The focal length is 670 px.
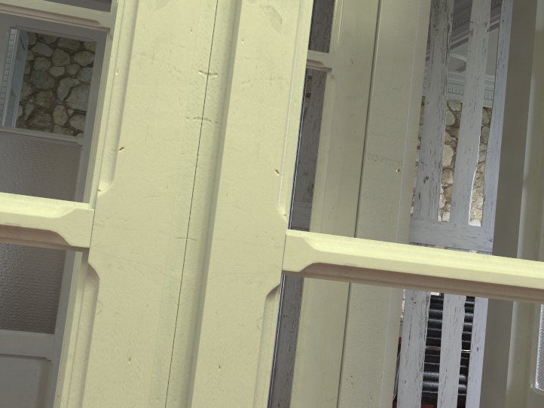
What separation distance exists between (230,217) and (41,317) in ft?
7.99

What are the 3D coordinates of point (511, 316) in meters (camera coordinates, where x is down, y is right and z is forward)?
(0.47, 1.00, 2.90)

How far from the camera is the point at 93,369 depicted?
541 millimetres

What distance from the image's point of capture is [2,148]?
274 cm

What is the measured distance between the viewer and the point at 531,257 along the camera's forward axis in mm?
2930

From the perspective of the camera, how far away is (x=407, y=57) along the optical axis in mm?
1562

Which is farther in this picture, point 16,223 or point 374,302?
point 374,302

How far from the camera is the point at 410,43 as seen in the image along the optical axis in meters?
1.57

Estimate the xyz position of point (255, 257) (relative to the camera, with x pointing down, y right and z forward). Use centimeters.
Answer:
(5, -1, 58)

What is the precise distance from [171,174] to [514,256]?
2.62m

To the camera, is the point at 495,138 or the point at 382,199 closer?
the point at 382,199

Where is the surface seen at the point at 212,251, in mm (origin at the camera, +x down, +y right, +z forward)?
(41, -51, 570)

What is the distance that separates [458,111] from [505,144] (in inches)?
144

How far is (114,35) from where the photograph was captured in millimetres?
567

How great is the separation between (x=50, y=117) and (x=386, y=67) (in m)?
1.75

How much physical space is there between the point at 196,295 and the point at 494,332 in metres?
2.66

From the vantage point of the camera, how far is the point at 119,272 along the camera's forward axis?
55cm

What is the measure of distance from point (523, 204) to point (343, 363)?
1728 millimetres

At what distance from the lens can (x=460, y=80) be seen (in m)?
6.49

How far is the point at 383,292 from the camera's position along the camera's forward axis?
5.02 feet

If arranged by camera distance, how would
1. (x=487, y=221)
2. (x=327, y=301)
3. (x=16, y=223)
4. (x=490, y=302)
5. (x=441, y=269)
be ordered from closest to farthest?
(x=16, y=223), (x=441, y=269), (x=327, y=301), (x=490, y=302), (x=487, y=221)

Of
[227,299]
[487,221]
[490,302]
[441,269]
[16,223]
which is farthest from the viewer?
[487,221]

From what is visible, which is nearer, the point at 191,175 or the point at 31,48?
the point at 191,175
